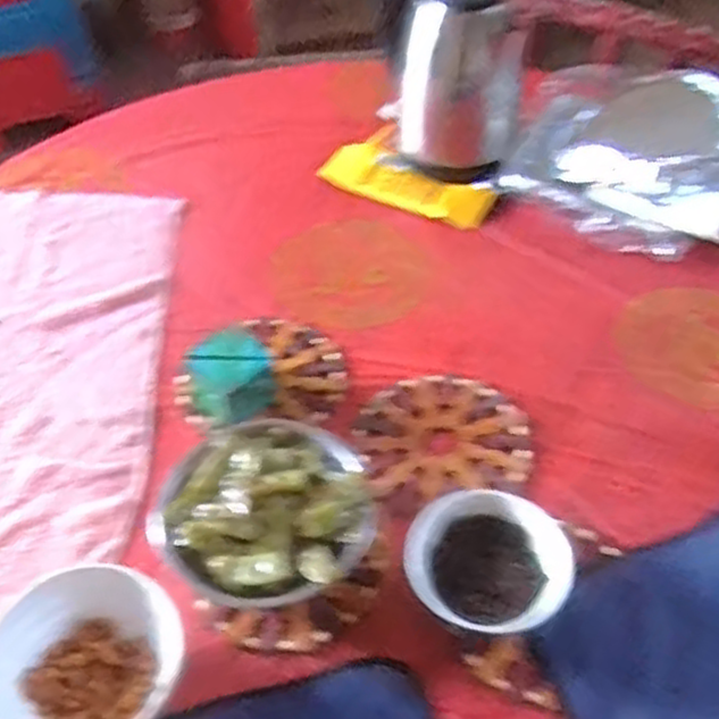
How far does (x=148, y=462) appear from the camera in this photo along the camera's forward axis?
0.78 meters

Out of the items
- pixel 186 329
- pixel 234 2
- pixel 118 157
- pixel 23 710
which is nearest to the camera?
pixel 23 710

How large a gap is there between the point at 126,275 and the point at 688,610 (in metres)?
0.67

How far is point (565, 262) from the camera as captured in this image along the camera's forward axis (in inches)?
36.97

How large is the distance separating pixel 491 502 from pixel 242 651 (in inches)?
9.12

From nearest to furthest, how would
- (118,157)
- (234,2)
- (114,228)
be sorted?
(114,228) < (118,157) < (234,2)

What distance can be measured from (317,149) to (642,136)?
0.41 m

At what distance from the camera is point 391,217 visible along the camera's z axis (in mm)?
998

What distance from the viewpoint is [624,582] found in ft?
2.19

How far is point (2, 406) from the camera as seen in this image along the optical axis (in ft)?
2.72

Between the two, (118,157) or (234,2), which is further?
(234,2)

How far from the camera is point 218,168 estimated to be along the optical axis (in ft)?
3.52

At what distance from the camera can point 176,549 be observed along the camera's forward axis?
25.67 inches

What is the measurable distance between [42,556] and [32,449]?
0.391 ft

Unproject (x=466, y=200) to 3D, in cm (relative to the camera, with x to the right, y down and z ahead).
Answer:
(12.8, -19.0, 98.8)

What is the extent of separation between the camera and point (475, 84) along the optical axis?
951 millimetres

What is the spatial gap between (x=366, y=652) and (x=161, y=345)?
392 millimetres

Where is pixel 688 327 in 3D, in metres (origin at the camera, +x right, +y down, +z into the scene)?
(0.350, -0.034, 0.867)

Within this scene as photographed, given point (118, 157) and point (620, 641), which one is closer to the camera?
point (620, 641)

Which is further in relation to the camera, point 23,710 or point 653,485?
point 653,485

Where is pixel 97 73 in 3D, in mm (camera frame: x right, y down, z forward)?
(-775, -845, 2489)

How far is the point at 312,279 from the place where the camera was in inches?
36.89

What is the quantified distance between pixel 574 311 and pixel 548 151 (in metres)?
0.23
